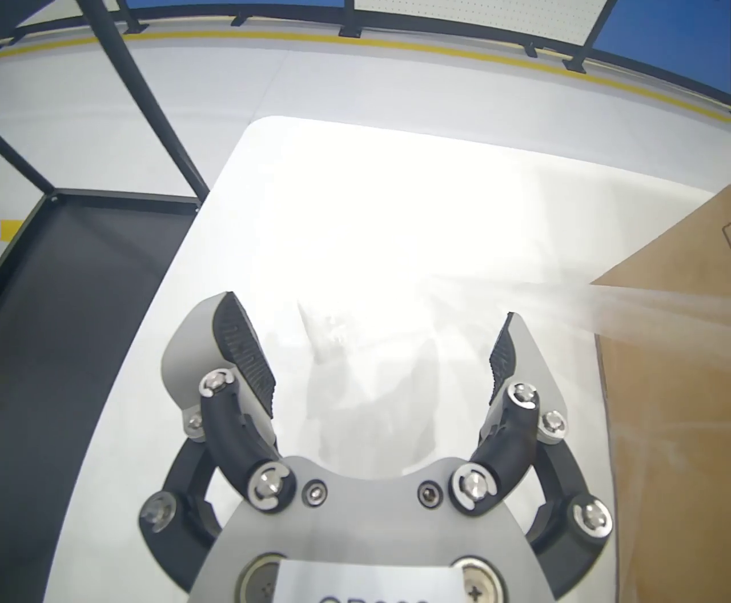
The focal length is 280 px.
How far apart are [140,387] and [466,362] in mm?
229

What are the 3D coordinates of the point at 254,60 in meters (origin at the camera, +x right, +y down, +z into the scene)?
(-0.671, -1.366, 1.461)

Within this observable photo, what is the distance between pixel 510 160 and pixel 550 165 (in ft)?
0.151

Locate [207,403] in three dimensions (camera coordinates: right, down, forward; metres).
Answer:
(-0.044, 0.027, 0.070)

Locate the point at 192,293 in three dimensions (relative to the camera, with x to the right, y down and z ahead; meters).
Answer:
(-0.141, -0.007, 0.209)

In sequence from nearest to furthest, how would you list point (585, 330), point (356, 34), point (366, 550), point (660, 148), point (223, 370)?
1. point (366, 550)
2. point (223, 370)
3. point (585, 330)
4. point (660, 148)
5. point (356, 34)

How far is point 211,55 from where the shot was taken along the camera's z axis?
1471 mm

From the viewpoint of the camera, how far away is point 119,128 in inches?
45.72

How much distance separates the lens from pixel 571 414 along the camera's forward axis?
18.6cm

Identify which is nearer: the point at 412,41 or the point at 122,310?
the point at 122,310

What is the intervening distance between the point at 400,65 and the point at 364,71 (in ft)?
0.735

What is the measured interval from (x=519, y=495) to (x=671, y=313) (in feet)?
0.500

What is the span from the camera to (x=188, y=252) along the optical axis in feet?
0.737

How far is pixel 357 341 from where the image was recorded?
201 mm

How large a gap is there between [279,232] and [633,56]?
268.6cm

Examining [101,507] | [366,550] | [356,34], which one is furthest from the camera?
[356,34]

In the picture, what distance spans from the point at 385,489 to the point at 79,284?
64.1 centimetres

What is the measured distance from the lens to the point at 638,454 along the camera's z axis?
6.18 inches

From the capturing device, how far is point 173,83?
134.3 cm

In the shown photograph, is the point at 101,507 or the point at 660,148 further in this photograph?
the point at 660,148

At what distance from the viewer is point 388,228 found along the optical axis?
246mm

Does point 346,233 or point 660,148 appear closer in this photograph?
point 346,233

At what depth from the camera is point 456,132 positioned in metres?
1.297
